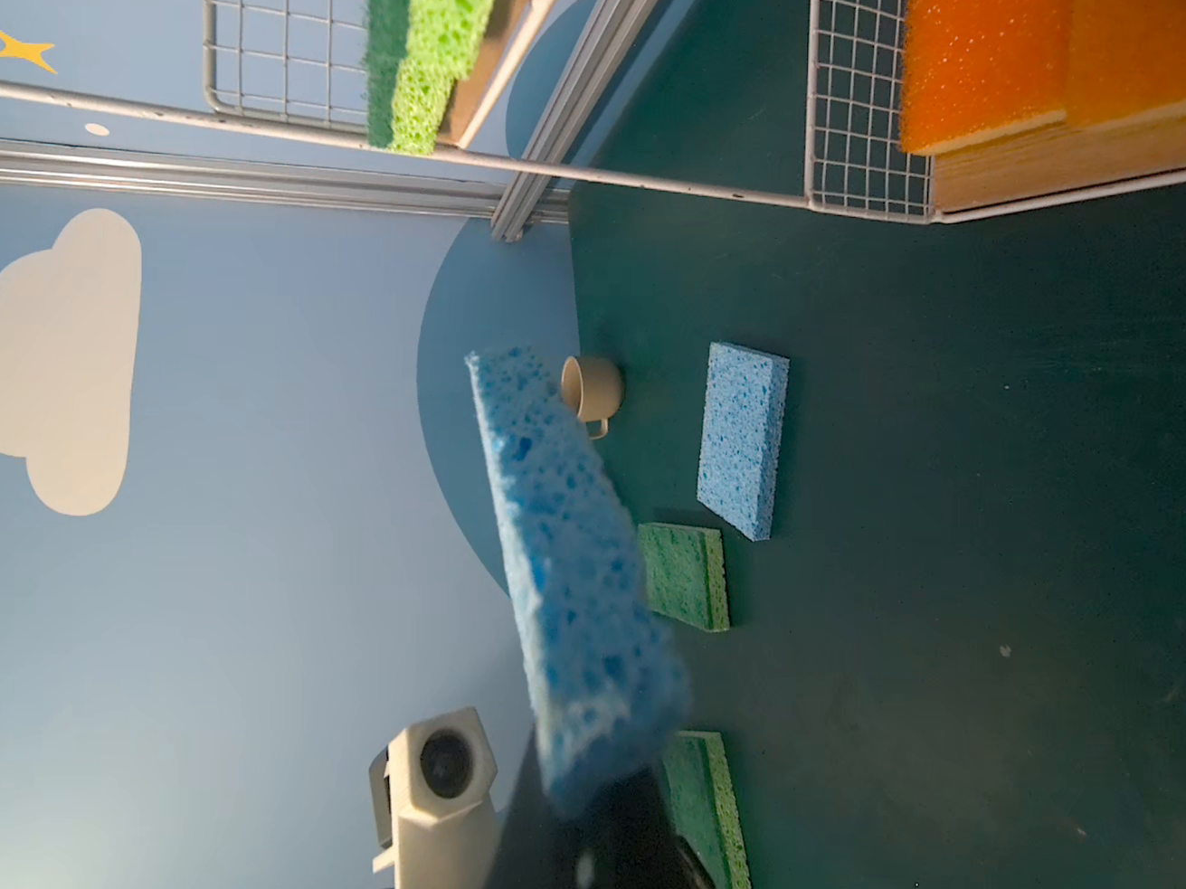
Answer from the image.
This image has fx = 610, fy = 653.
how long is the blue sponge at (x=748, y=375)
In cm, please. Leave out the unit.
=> 12.0
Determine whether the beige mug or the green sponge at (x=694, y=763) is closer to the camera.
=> green sponge
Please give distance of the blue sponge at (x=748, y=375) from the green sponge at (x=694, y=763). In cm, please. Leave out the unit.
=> 29.7
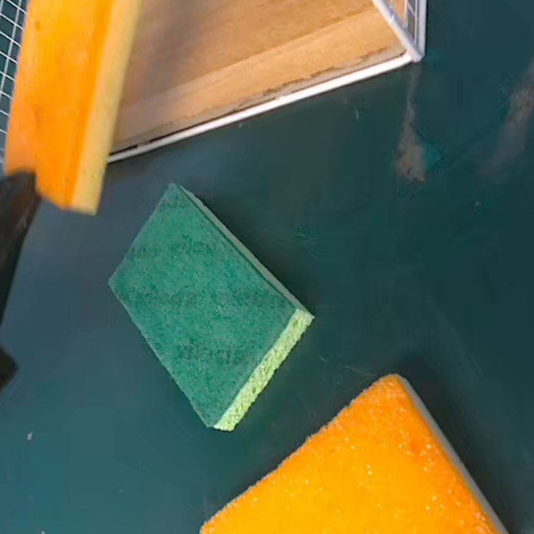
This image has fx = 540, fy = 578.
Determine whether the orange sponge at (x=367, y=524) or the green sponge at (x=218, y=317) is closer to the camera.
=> orange sponge
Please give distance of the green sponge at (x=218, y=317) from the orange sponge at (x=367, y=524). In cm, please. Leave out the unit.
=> 11.5
